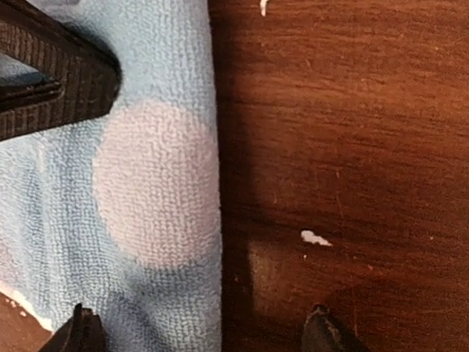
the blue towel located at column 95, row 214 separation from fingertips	47 mm
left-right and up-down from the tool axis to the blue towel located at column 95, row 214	33 mm left / 21 mm up
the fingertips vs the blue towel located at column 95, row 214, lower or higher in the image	lower
